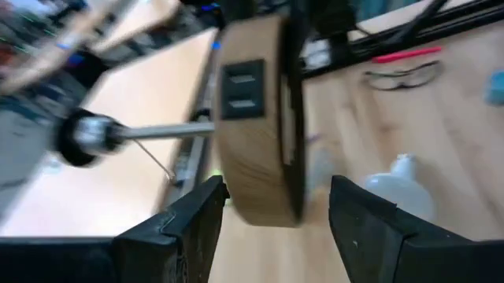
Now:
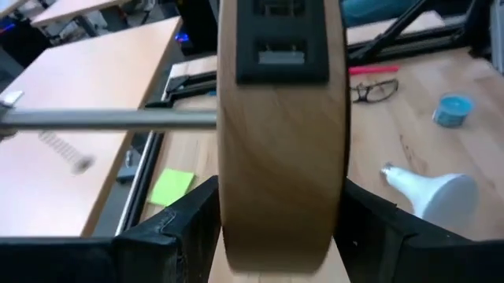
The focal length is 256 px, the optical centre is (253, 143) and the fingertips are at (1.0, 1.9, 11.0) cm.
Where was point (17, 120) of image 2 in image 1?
[121, 134]
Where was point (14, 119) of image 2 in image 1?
[119, 133]
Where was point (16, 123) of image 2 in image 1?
[122, 136]
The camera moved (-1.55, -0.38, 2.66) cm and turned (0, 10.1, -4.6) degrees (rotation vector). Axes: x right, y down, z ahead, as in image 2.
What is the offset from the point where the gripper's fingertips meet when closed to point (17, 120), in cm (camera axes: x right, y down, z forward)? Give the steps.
In image 1: (121, 134)
Lens distortion: too large to triangulate
Estimated depth ≈ 12.7 cm
Right of the camera ≈ -11.9 cm
Down from the camera ≈ -1.2 cm
From the fingertips = (right, down, depth) − fingertips = (-11.9, -1.2, 12.7) − (1.0, 1.9, 11.0) = (-12.9, -3.1, 1.7) cm
If I closed now, would that point be between the fingertips? no
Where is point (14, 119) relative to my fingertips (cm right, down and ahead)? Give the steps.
In image 1: (119, 133)
Lens distortion: too large to triangulate
Estimated depth ≈ 12.7 cm
Right of the camera ≈ -12.0 cm
Down from the camera ≈ -1.3 cm
From the fingertips = (right, down, depth) − fingertips = (-12.0, -1.3, 12.7) − (1.0, 1.9, 11.0) = (-13.0, -3.2, 1.7) cm
If I closed now, would that point be between the fingertips? no
